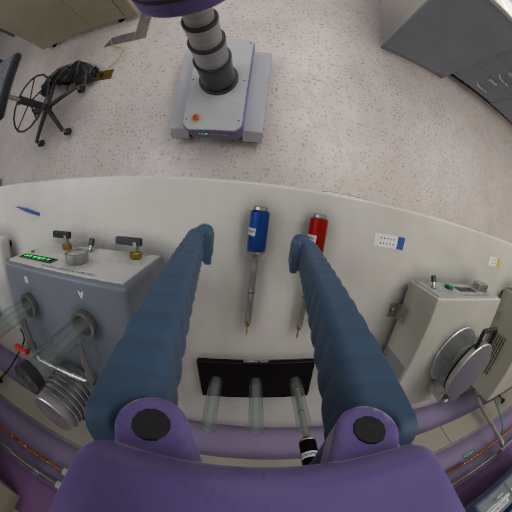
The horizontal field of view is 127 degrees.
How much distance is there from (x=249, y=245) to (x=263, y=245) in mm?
23

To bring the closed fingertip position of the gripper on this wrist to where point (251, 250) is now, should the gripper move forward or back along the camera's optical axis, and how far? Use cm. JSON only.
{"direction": "forward", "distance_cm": 7.2}

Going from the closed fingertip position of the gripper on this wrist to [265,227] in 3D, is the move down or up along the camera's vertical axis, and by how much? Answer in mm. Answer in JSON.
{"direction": "up", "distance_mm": 34}

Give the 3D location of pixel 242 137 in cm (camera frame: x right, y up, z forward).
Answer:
(-7.7, 67.3, 119.8)

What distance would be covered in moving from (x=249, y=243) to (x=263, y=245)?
2.3cm

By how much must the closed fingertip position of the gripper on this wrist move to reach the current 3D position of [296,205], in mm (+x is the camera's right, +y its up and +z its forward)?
(75, 75, 83)

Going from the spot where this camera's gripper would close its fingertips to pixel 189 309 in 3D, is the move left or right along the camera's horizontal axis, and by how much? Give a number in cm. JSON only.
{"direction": "left", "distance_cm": 3.5}

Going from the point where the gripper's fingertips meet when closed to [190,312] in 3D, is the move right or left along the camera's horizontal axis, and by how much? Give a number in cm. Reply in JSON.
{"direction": "left", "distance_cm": 3.8}

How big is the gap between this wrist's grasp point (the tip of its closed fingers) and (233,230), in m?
0.10

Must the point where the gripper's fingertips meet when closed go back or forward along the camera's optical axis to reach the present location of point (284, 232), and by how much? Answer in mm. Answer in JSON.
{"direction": "forward", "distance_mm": 95}

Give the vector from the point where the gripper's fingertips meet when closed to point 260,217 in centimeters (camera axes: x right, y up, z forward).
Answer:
(1.2, 4.9, 5.6)

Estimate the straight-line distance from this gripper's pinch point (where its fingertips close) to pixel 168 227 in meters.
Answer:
0.18

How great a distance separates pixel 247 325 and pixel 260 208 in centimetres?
21.6

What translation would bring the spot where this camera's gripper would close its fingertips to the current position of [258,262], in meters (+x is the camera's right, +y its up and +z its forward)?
(0.010, -0.023, 0.109)

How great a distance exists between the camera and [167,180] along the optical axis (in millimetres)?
371

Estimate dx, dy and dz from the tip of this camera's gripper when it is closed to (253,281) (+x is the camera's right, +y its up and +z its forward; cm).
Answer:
(0.1, -5.5, 9.5)

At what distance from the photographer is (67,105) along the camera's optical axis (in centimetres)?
105.7

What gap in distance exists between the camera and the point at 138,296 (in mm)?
291

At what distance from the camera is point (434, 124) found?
1.14 meters

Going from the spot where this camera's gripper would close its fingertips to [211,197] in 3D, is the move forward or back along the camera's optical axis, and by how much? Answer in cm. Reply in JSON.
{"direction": "forward", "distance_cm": 7.8}
